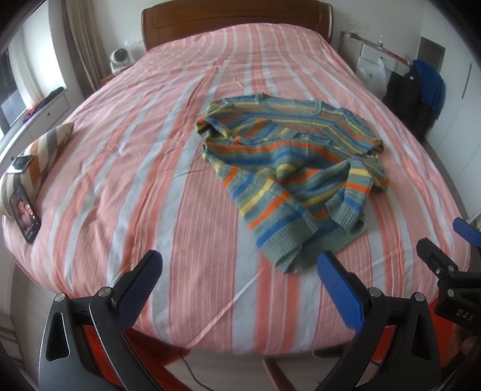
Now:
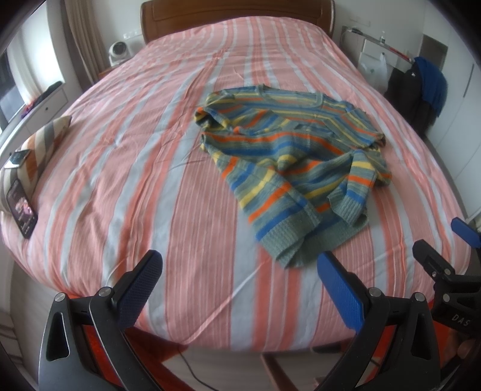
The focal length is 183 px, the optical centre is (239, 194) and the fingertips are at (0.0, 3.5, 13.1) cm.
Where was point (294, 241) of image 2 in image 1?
[293, 247]
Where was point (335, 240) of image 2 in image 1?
[333, 246]
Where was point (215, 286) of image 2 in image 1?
[217, 290]
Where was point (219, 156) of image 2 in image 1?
[220, 166]
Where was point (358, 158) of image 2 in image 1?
[355, 165]
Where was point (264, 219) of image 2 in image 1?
[264, 226]
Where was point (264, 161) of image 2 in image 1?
[264, 170]
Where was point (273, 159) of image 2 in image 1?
[272, 168]
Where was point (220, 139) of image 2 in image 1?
[221, 149]
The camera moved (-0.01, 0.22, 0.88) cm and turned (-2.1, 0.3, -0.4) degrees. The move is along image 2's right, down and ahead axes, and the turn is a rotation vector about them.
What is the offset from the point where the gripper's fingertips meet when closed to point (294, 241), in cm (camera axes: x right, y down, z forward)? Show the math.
Same point in image 1: (293, 247)
Lens distortion: small
Without the rotation = (293, 247) rotated by (2.1, -0.3, 0.4) degrees = (291, 240)
Disparity in x = 291 - 294 = -3 px, too small to triangulate
Estimated depth ~ 18.2 cm
Right of the camera ~ 5.8 cm
Down from the camera ~ 4.9 cm
Offset = (right, down, depth) - fingertips = (5.8, 4.9, 18.2) - (0.0, 3.5, 13.1) = (5.8, 1.4, 5.1) cm
Between the fingers? no
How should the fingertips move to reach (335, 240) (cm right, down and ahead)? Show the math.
Same point in image 1: (333, 246)
Lens distortion: too large to triangulate
Estimated depth ~ 19.8 cm
Right of the camera ~ 11.9 cm
Down from the camera ~ 5.6 cm
Offset = (right, down, depth) - fingertips = (11.9, 5.6, 19.8) - (0.0, 3.5, 13.1) = (11.9, 2.1, 6.7) cm
Between the fingers? no
